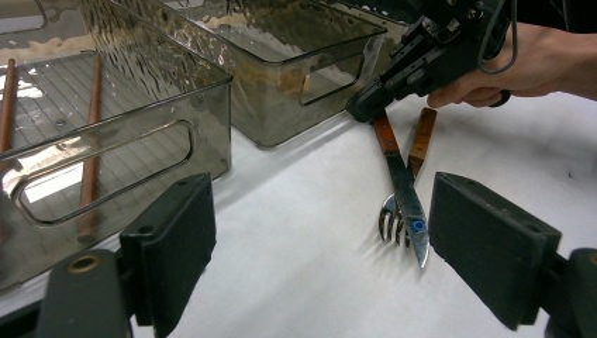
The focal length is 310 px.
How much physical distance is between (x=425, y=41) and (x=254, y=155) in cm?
18.0

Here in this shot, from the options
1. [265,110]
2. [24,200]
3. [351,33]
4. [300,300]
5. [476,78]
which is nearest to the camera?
[24,200]

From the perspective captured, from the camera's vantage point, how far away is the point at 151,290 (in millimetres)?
65

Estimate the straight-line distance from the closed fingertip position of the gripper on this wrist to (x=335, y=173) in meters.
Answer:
0.134

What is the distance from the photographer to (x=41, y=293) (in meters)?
0.152

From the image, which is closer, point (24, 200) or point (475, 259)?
point (475, 259)

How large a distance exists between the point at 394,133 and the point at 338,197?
4.43 inches

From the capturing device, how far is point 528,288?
0.068 meters

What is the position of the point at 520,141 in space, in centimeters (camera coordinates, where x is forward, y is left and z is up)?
(31.9, -23.3, 2.9)

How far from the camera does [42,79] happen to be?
0.291 m

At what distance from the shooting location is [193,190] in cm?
8.5

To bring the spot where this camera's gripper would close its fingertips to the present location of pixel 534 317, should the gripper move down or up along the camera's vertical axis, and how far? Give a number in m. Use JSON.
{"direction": "down", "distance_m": 0.027}

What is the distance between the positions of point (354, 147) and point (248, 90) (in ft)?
0.347

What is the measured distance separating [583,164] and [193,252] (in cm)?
38.5

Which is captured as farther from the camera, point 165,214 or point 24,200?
point 24,200

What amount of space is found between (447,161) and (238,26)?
336 millimetres

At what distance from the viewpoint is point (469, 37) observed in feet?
0.739

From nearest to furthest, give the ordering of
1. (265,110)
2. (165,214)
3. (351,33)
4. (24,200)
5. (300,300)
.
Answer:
(165,214), (24,200), (300,300), (265,110), (351,33)

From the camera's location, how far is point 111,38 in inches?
11.55

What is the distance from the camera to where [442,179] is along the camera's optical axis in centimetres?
9.2

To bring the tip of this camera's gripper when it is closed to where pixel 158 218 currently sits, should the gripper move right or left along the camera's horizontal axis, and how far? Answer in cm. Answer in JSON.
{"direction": "left", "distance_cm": 4.2}

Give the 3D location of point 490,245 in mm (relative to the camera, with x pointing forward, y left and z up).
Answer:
(75, -48, -19)

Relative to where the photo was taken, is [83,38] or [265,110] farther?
[83,38]

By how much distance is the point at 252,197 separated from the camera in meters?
0.217

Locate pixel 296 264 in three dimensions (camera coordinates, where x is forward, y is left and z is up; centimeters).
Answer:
(18.2, 0.1, -5.6)

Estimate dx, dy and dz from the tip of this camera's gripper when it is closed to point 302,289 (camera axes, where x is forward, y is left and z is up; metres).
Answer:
(0.057, 0.008, -0.060)
